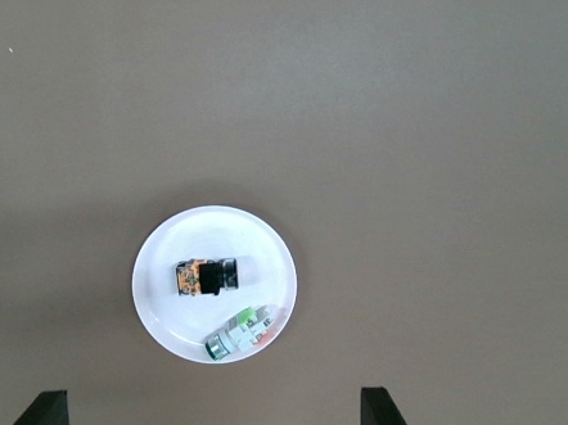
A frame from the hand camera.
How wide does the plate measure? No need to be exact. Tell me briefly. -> Something like 19 centimeters.
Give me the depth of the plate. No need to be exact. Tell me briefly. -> It's 57 centimeters away.
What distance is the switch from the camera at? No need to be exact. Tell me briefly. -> Looks like 54 centimeters.
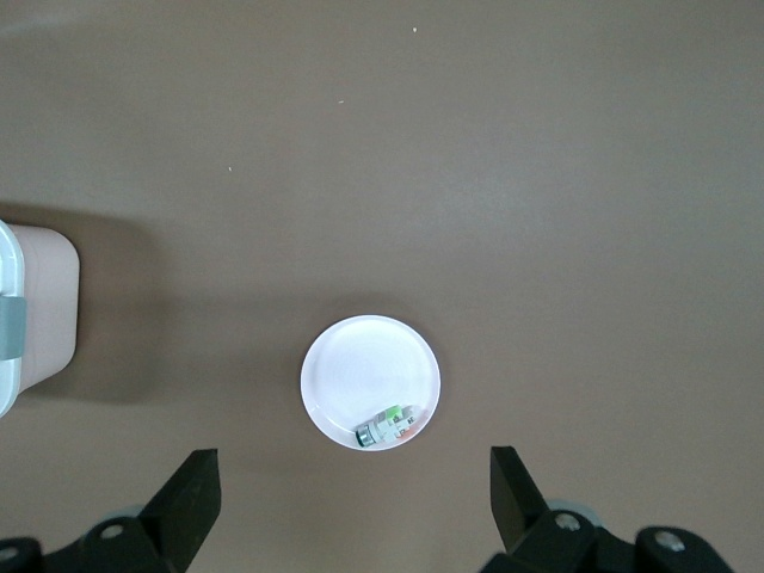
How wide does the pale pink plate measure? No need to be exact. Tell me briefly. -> Something like 18 centimeters.
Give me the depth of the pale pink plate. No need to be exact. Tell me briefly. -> It's 62 centimeters away.
